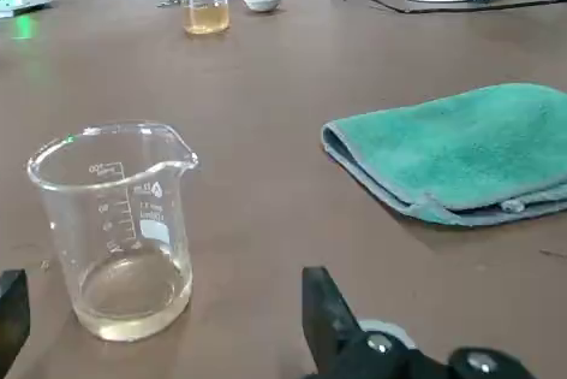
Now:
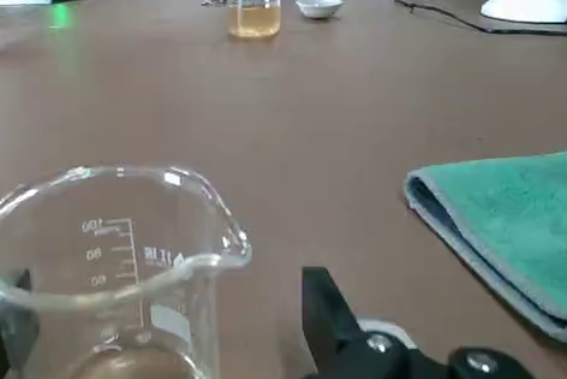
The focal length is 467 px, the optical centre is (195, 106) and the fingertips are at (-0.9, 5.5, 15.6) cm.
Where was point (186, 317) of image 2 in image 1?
[166, 225]
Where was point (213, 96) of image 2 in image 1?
[173, 86]
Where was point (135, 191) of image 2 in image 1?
[123, 143]
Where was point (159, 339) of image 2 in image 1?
[148, 245]
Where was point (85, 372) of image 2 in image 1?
[101, 268]
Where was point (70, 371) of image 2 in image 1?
[90, 269]
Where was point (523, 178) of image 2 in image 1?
[401, 121]
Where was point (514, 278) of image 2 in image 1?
[387, 184]
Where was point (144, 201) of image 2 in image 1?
[130, 149]
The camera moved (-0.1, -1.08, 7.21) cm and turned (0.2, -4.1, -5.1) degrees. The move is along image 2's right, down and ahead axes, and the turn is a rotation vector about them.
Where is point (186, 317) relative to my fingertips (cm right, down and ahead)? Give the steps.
Same point in image 1: (166, 225)
Lens distortion: small
Without the rotation = (166, 225) rotated by (-0.2, 4.1, 5.1) degrees = (189, 225)
Shift in y = 225 - 317 = -92 px
Pixels from centre = 225 - 106 = 119 px
Depth = (focal length * move down - pixels from centre * move ahead) / shift = (467 * (-1.08) - 119 * 7.21) / (-92) = (-504.36 - 857.99) / (-92) = -1362.35 / (-92) = 14.8 cm
Right of the camera = (x - centre x) * depth / focal length = (186 - 195) * 14.8 / 467 = -0.3 cm
Down from the camera = (y - centre y) * depth / focal length = (317 - 106) * 14.8 / 467 = 6.7 cm
From the fingertips = (right, down, depth) - fingertips = (-0.3, 6.7, 14.8) - (-0.9, 5.5, 15.6) = (0.6, 1.2, -0.8) cm
Would the fingertips close on that exact spot? maybe
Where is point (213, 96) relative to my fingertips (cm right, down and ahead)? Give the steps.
Same point in image 1: (173, 86)
Lens distortion: small
Without the rotation = (173, 86) rotated by (-0.2, 4.1, 5.1) degrees = (208, 87)
Shift in y = 87 - 96 = -9 px, too small to triangulate
Depth by eye ≈ 40.6 cm
Right of the camera = (x - centre x) * depth / focal length = (213 - 195) * 40.6 / 467 = 1.6 cm
Down from the camera = (y - centre y) * depth / focal length = (96 - 106) * 40.6 / 467 = -0.9 cm
From the fingertips = (right, down, depth) - fingertips = (1.6, -0.9, 40.6) - (-0.9, 5.5, 15.6) = (2.5, -6.4, 25.0) cm
Would the fingertips close on that exact spot? no
